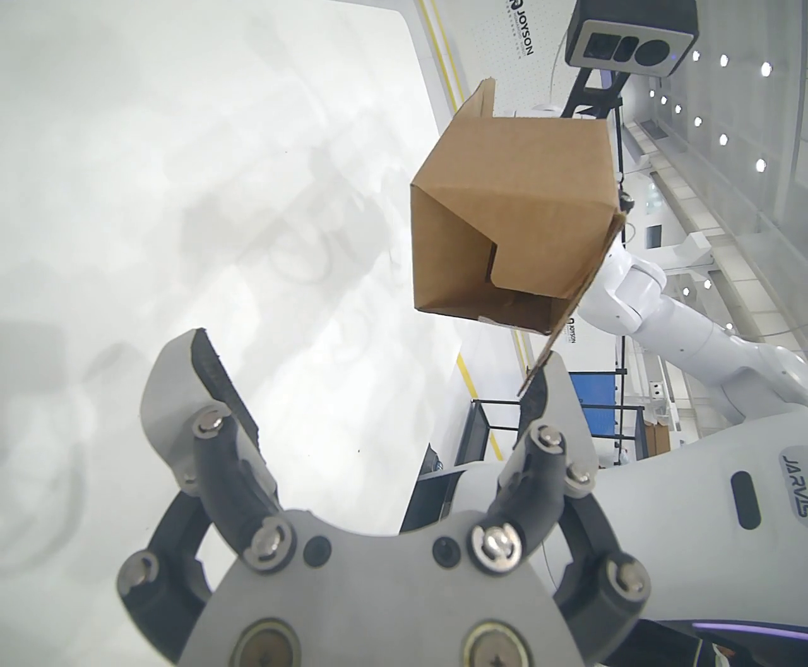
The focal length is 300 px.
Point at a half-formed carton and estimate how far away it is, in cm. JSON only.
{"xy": [510, 215], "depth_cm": 11.7}
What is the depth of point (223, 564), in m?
0.21
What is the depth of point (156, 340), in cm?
18.4
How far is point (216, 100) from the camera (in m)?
0.22
